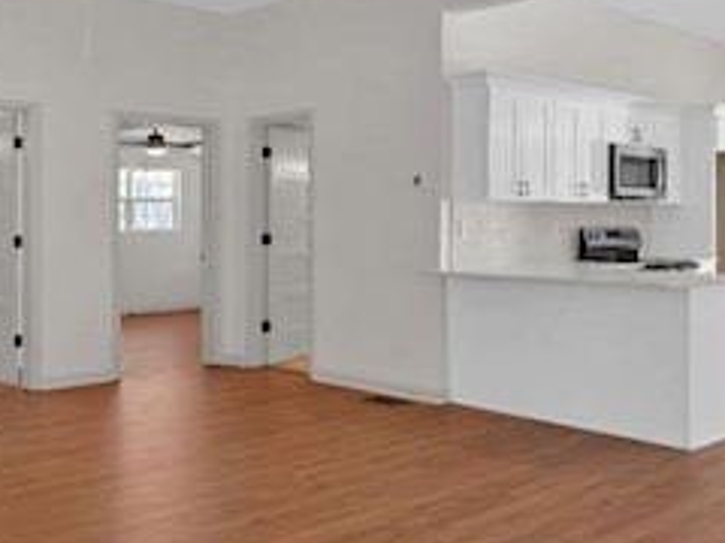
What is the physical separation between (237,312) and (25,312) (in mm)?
1693

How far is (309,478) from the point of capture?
4.34 metres

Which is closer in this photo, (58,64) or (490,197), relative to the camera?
(490,197)

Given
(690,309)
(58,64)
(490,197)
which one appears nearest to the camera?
(690,309)

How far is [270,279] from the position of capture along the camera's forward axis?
314 inches

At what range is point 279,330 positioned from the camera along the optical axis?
26.3ft

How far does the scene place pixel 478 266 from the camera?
20.6 feet

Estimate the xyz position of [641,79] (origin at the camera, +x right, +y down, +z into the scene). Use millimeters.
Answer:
(2522, -1721, 7685)

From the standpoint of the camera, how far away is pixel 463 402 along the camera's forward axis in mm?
5874

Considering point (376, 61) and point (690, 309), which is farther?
point (376, 61)

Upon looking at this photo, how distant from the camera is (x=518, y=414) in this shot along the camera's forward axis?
217 inches

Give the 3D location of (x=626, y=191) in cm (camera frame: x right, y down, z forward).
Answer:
(214, -65, 691)

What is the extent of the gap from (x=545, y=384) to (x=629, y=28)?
3.82 metres

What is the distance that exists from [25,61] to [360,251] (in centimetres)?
283

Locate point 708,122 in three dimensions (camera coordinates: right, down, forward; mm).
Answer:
(3058, -1318, 7486)

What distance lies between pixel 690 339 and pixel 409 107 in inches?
104

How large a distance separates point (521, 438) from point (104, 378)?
3700mm

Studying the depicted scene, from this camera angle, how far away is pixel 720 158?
7893 millimetres

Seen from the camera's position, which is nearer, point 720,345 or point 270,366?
point 720,345

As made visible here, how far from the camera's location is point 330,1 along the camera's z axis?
6819 mm

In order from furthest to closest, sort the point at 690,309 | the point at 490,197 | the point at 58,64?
1. the point at 58,64
2. the point at 490,197
3. the point at 690,309

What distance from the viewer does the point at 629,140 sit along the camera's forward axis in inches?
281

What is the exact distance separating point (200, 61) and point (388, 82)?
2129 mm
